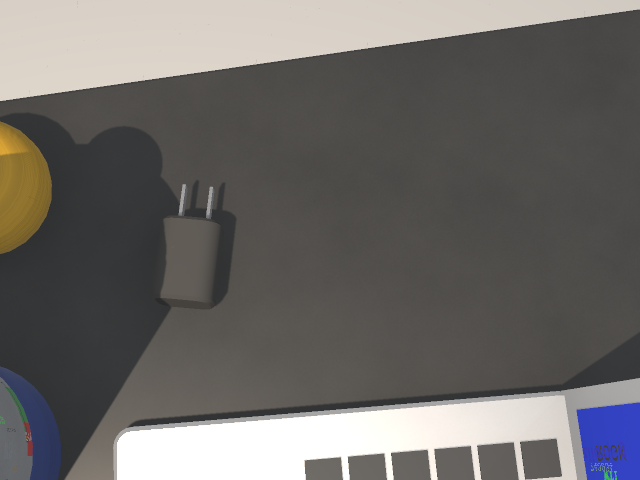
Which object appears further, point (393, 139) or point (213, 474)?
point (393, 139)

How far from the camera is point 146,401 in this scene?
0.38 meters

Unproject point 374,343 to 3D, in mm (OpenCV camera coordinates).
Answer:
(25, 48, 386)

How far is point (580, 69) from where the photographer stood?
42.1cm

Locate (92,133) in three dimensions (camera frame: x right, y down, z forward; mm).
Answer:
(-112, -52, 409)

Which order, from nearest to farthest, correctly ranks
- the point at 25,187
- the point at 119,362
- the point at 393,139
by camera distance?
the point at 25,187
the point at 119,362
the point at 393,139

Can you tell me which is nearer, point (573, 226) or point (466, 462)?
point (466, 462)

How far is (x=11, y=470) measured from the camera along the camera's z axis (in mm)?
309

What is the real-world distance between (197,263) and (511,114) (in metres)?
0.17

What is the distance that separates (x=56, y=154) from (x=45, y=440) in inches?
5.45

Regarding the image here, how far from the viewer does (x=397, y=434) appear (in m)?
0.36

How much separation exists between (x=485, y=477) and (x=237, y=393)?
0.380 ft

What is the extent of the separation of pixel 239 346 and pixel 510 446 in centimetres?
12.9

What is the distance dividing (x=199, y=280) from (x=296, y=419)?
0.07 m

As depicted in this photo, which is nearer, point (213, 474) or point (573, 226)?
point (213, 474)

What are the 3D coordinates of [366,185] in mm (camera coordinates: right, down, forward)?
(23, -27, 405)

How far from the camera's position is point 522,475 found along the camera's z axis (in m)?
0.36

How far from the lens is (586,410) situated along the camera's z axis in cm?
35.2

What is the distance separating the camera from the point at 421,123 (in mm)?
413

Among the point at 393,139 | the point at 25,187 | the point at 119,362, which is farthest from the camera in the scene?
the point at 393,139

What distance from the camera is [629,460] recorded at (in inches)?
12.75

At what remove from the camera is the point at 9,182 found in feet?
1.15
